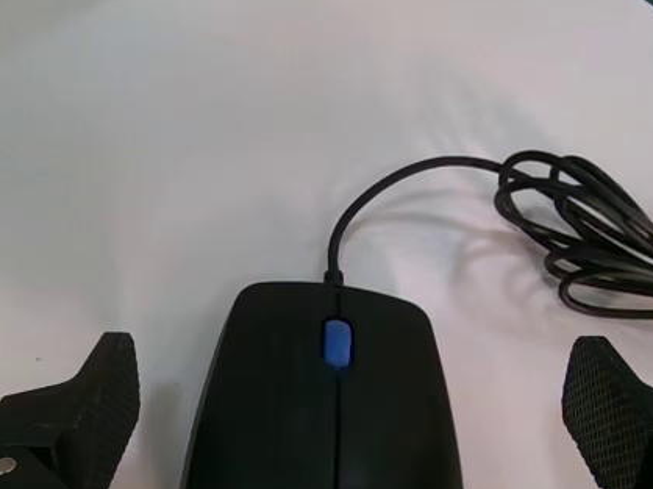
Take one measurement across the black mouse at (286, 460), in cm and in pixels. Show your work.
True size ≈ 6.1 cm
Endpoints: (188, 460), (458, 460)
Size in the image = 458 − 188 = 270 px
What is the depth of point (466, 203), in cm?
23.2
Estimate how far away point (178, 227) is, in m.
0.21
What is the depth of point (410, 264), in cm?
21.6
